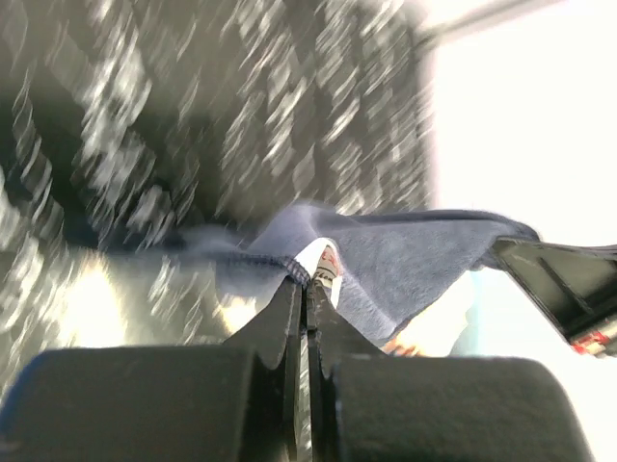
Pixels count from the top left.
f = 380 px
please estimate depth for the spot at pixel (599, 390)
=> 65.4 centimeters
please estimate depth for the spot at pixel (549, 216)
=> 68.4 centimeters
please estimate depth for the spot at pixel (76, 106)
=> 36.4 centimeters
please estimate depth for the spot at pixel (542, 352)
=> 72.4 centimeters
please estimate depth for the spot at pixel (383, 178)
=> 69.4 centimeters
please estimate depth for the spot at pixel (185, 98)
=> 43.8 centimeters
